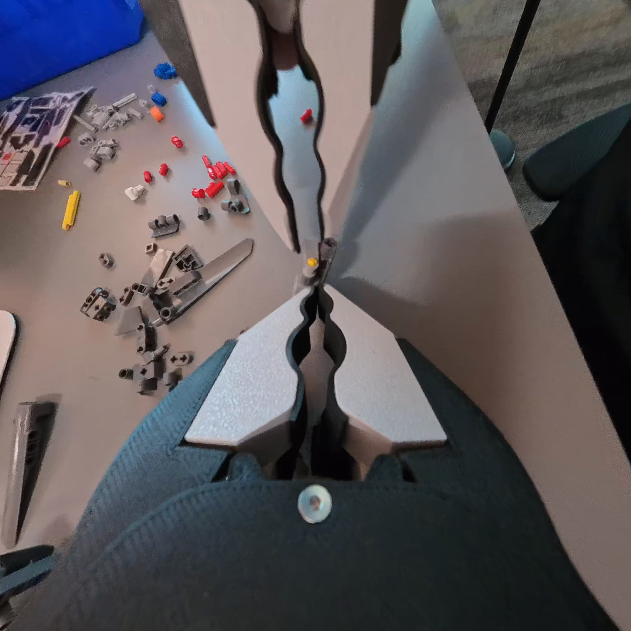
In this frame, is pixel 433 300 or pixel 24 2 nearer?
pixel 433 300

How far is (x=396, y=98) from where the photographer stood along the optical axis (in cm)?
20.8

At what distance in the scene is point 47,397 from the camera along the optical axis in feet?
0.656

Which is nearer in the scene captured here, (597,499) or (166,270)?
(597,499)

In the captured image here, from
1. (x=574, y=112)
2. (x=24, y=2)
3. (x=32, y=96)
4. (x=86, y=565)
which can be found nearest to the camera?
(x=86, y=565)

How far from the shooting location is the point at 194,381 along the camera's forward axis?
7.9cm

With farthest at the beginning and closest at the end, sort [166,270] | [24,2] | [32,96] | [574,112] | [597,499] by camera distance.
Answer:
[574,112] → [32,96] → [24,2] → [166,270] → [597,499]

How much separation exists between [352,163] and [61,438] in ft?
0.825

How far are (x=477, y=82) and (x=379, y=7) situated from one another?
1508 mm

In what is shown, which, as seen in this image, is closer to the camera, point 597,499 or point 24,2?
point 597,499

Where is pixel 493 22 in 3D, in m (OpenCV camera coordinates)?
(0.804, -1.329, 1.224)

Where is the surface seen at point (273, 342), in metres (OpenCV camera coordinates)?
(-0.015, 0.009, 0.094)

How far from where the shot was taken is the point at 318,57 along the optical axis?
98 mm

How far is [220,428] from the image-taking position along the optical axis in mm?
66

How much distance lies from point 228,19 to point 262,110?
2.6 cm

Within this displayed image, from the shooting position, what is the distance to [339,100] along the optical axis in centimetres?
10.5

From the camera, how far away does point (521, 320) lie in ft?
0.456

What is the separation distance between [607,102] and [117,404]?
162.9cm

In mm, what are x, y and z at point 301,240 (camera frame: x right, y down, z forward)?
(-10, -52, 188)

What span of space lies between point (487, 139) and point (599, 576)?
0.228m

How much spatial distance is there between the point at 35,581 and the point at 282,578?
21.0 centimetres

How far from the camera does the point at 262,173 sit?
0.393ft

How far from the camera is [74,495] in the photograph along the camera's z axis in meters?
0.170
